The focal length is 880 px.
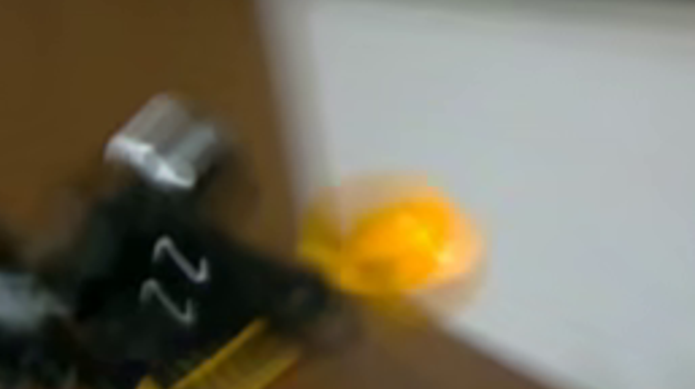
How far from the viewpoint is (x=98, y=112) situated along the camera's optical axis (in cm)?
100.2

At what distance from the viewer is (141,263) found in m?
0.355

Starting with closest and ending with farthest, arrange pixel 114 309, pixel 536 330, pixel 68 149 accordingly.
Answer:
pixel 114 309, pixel 536 330, pixel 68 149

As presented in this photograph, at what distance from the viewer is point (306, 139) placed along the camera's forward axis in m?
1.080

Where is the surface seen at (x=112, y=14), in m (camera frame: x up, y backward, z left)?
(0.187, -0.987, 0.240)

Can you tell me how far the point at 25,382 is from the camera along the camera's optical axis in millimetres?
361

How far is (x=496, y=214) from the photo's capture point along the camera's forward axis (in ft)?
2.668

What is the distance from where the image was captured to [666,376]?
2.251ft

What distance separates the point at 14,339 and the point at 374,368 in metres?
0.562

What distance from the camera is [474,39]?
0.768 m

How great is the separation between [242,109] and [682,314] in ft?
2.004

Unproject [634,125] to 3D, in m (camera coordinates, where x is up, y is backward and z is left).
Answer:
(0.053, -0.643, -0.217)

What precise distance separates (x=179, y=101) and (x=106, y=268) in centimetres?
71.3

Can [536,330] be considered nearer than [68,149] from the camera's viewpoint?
Yes

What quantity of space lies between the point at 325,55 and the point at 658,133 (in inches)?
17.67

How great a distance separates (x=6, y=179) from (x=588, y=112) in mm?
607

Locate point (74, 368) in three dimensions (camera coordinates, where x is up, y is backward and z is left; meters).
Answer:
(-0.067, -0.352, 0.101)

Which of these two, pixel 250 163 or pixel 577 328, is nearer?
pixel 577 328

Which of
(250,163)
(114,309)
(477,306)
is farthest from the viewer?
(250,163)

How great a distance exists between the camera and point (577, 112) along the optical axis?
2.261 feet

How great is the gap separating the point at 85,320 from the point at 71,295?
11mm

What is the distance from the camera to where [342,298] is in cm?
36.3
